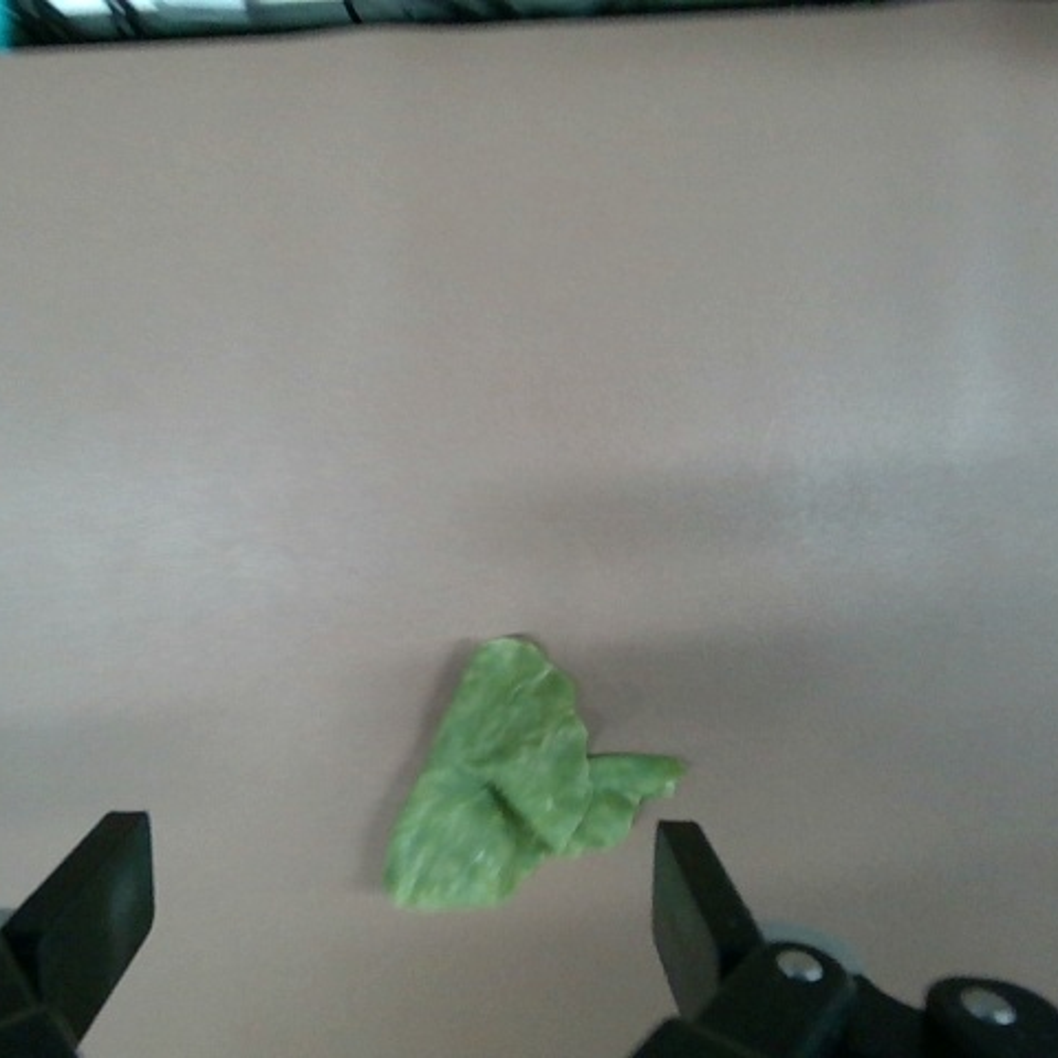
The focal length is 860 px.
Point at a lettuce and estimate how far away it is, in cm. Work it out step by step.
Pixel: (519, 783)
Edge pixels: (419, 908), (579, 714)
Size in the image = sqrt((579 - 419)^2 + (908 - 714)^2) = 251 px
True size: about 10.1 cm
Distance from the camera = focal length * true size / size in the image = 860 * 10.1 / 251 = 34.6 cm
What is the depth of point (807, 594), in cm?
36.6
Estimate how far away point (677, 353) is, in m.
0.365
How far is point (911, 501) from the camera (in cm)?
36.8
